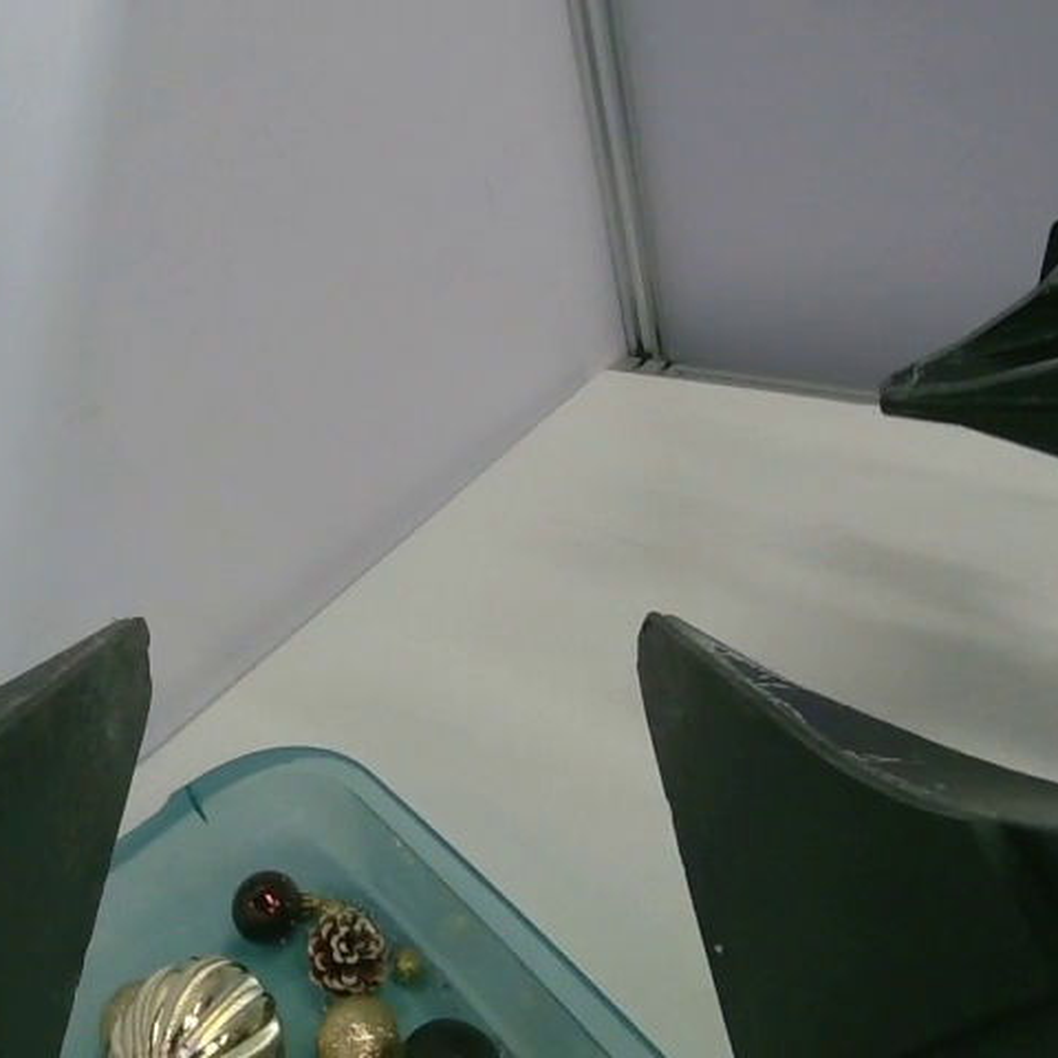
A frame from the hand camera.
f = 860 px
How far is the pinecone near 347,948 located from the dark red ball near 270,904?
55 millimeters.
How wide does the hand have to open to take the dark red ball near 270,904?
35 millimeters.
how far away is the gold ribbed ball near 195,1015 from the camera in this shot
366 millimeters.
